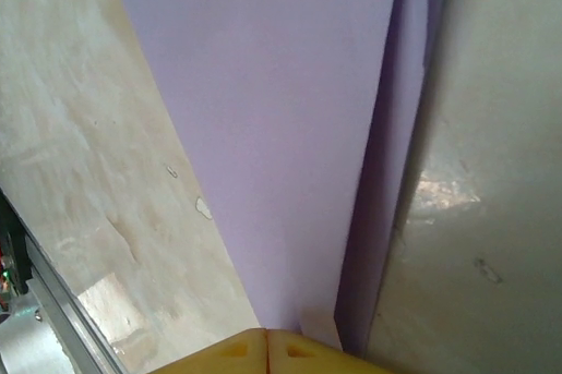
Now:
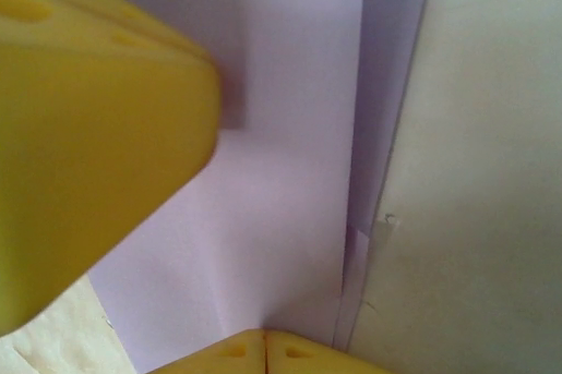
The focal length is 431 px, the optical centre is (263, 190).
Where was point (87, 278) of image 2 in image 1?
[150, 124]
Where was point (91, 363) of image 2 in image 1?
[159, 219]
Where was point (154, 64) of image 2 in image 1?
out of view
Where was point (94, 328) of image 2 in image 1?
[159, 179]
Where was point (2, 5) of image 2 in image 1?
out of view
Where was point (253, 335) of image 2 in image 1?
on the gripper
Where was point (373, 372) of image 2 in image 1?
on the gripper
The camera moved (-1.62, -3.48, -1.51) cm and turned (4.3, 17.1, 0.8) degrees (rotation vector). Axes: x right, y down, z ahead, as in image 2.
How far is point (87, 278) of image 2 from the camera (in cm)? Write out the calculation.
In image 1: (150, 124)
Lens distortion: small
With the camera's turn undone = (150, 124) rotated by (-4.3, -17.1, -0.8) degrees = (-3, 153)
Parallax in y = 153 - 278 = -125 px
Pixels from centre = 153 - 190 = -37 px
Depth = (focal length × move down - pixels from centre × move ahead) / parallax = (431 × (-3.48) - (-37) × (-1.51)) / (-125) = (-1499.88 - 55.87) / (-125) = -1555.75 / (-125) = 12.4 cm
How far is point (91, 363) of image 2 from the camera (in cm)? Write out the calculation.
In image 1: (159, 219)
Lens distortion: small
With the camera's turn undone = (159, 219) rotated by (-4.3, -17.1, -0.8) degrees = (6, 261)
Parallax in y = 261 - 363 = -102 px
Pixels from centre = 261 - 190 = 71 px
Depth = (focal length × move down - pixels from centre × move ahead) / parallax = (431 × (-3.48) - 71 × (-1.51)) / (-102) = (-1499.88 - (-107.21)) / (-102) = -1392.67 / (-102) = 13.7 cm
